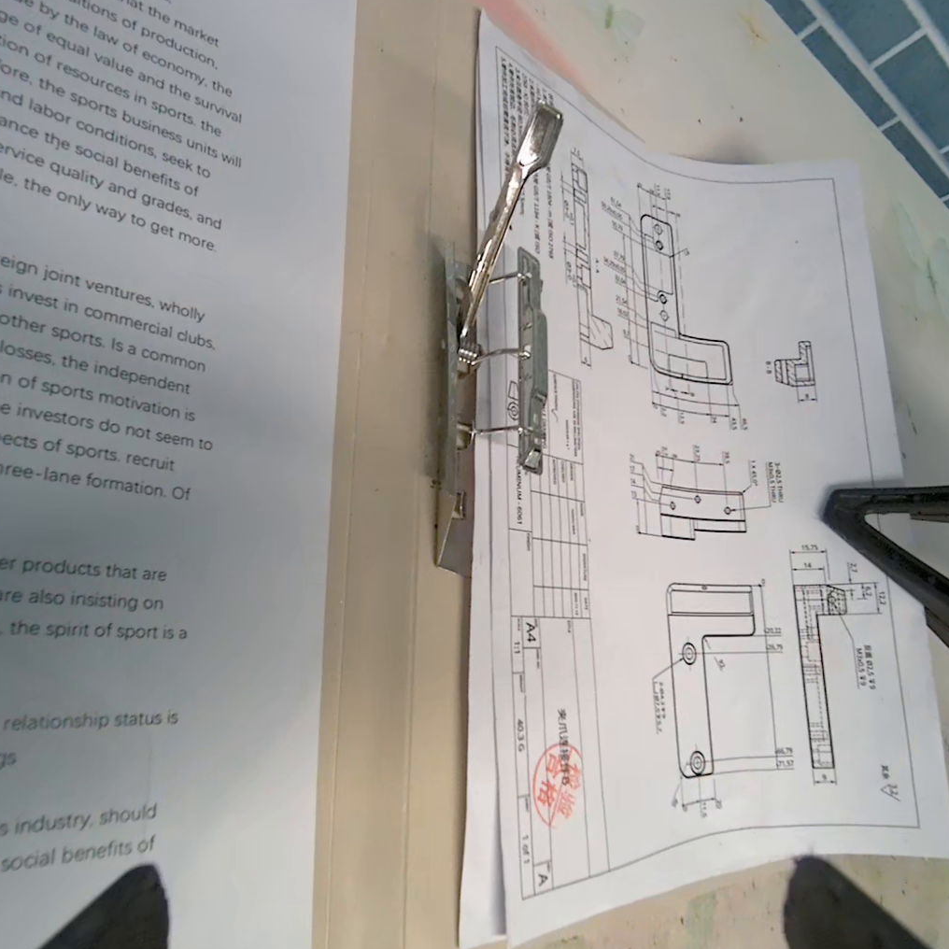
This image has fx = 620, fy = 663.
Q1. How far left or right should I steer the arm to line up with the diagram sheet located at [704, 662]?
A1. The sideways correction needed to align the end effector with the diagram sheet located at [704, 662] is 0.098 meters to the right.

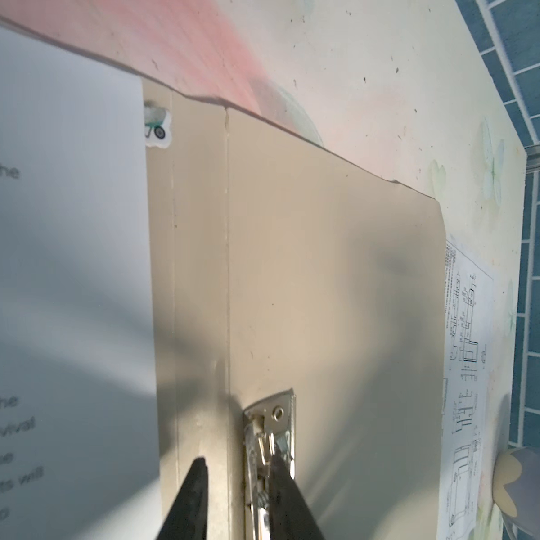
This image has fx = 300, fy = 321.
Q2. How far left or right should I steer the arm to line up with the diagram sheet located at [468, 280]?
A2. The sideways correction needed to align the end effector with the diagram sheet located at [468, 280] is 0.253 meters to the right.

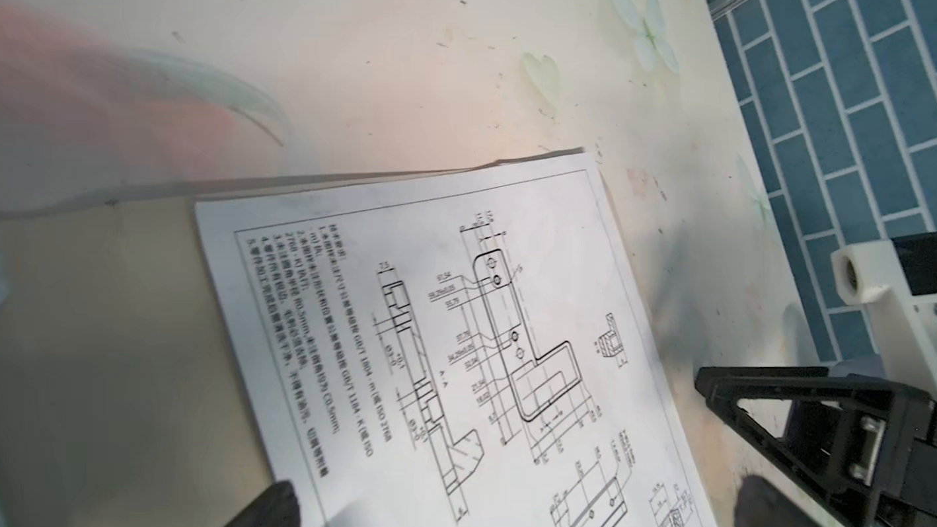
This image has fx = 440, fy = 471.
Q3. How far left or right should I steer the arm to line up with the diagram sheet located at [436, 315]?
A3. The sideways correction needed to align the end effector with the diagram sheet is 0.029 meters to the left.

